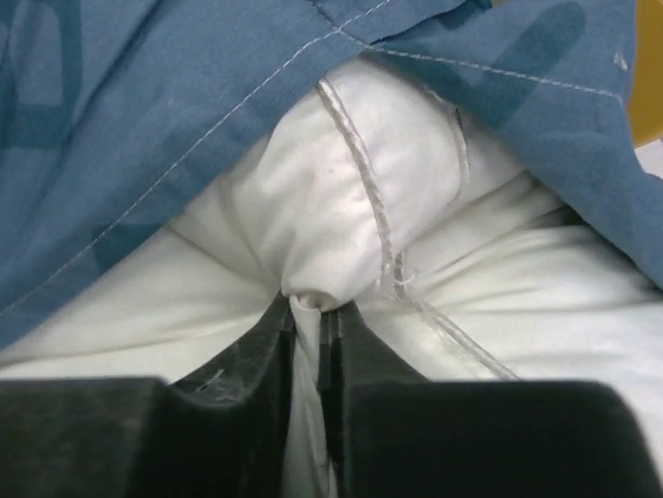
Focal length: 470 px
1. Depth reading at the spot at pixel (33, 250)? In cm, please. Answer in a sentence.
By my estimate, the spot at pixel (33, 250) is 14.2cm from the camera.
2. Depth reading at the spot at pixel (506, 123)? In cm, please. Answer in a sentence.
By my estimate, the spot at pixel (506, 123) is 12.0cm from the camera.
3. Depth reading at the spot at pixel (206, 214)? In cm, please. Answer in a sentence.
By my estimate, the spot at pixel (206, 214) is 13.6cm from the camera.
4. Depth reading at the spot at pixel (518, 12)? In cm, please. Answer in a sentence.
By my estimate, the spot at pixel (518, 12) is 11.2cm from the camera.
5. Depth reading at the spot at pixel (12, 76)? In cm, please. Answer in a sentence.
By my estimate, the spot at pixel (12, 76) is 15.3cm from the camera.
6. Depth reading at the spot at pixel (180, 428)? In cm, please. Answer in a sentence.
By my estimate, the spot at pixel (180, 428) is 3.7cm from the camera.
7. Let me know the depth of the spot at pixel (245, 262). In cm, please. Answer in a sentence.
From the viewpoint of this photo, the spot at pixel (245, 262) is 14.1cm away.
